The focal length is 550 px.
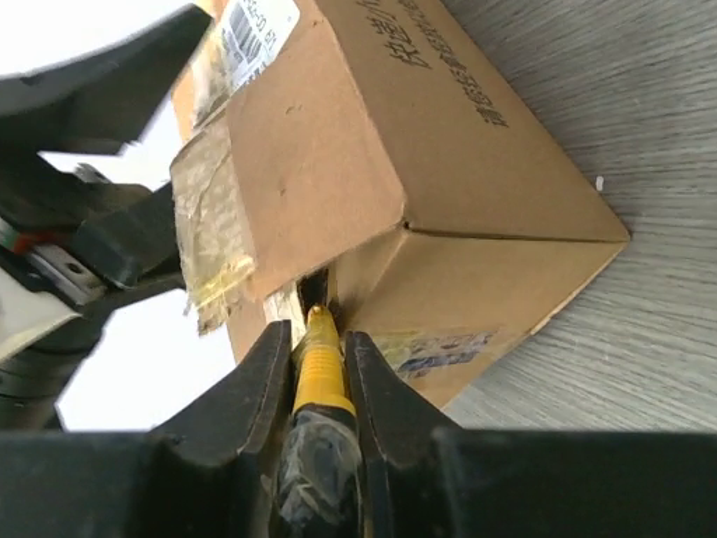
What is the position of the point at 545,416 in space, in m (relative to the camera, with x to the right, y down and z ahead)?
(0.082, 0.065, 0.246)

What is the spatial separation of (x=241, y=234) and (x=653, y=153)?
134 millimetres

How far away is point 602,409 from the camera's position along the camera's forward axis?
21.1 centimetres

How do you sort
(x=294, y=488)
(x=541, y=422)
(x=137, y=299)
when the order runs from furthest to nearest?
(x=541, y=422) > (x=137, y=299) > (x=294, y=488)

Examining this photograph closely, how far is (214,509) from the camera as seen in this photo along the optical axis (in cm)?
5.0

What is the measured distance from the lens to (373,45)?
186 mm

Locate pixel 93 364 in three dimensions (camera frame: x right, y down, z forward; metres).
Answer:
(-0.372, 0.135, 0.746)

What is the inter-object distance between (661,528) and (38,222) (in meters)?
0.181

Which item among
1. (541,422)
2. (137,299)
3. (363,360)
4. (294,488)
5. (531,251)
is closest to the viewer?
(294,488)

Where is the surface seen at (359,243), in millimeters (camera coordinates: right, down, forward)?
(0, -7, 140)

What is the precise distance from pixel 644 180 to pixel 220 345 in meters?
0.720

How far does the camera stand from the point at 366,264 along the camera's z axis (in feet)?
0.477

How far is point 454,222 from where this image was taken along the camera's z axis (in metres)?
0.137

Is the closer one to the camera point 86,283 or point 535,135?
point 86,283

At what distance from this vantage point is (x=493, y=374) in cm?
28.2

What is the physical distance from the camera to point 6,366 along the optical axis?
0.641 feet

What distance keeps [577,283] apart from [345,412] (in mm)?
140

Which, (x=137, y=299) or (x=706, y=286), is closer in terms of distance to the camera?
(x=706, y=286)

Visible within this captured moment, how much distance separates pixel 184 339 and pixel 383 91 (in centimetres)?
70.4

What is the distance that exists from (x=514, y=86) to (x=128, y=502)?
0.763 ft

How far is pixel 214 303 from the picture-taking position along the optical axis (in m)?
0.177

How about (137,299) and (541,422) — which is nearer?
(137,299)

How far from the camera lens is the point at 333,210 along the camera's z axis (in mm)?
152
